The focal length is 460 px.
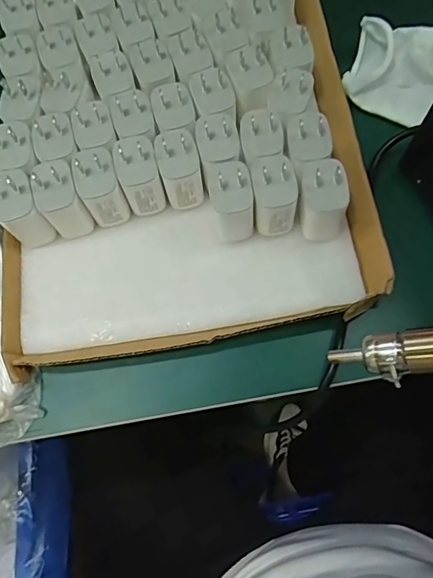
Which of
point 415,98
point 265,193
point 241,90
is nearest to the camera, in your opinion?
point 265,193

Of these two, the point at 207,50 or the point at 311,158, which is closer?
the point at 311,158

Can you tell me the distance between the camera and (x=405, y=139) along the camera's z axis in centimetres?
34.4

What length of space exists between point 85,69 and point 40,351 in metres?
0.215

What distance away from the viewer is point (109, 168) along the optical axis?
32.3cm

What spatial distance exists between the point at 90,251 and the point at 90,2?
0.210m

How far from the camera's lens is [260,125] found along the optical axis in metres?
0.326

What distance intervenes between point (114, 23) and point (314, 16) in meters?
0.175

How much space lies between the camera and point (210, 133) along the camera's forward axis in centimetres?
32.6

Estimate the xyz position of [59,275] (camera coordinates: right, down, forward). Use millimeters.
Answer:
(-119, -11, 347)

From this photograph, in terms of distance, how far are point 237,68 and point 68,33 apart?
0.138 m

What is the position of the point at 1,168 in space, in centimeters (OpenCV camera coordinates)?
(-15.5, -8.7, 32.9)

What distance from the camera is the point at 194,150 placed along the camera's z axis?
0.325 m

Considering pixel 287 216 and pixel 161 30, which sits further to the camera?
pixel 161 30

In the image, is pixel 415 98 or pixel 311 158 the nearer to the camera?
pixel 311 158

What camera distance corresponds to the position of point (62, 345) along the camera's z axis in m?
0.329

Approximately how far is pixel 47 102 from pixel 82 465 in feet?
1.514

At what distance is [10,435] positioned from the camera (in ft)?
1.052

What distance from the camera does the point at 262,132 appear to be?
325mm

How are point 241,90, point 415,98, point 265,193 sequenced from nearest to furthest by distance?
point 265,193, point 241,90, point 415,98

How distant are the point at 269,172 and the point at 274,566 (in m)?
0.324

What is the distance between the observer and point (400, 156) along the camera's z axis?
0.356m

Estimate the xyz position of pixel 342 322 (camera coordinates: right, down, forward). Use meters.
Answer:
(0.090, 0.024, 0.327)
